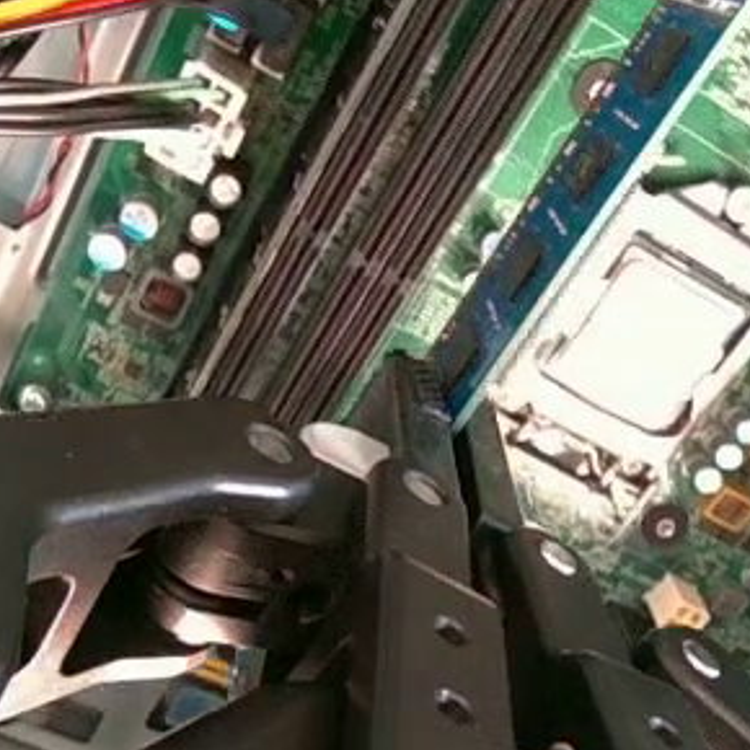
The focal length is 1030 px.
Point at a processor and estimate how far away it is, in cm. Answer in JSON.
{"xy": [650, 321], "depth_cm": 22.0}
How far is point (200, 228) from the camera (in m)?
0.204
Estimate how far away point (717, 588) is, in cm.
26.3
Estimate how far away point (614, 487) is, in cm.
24.5
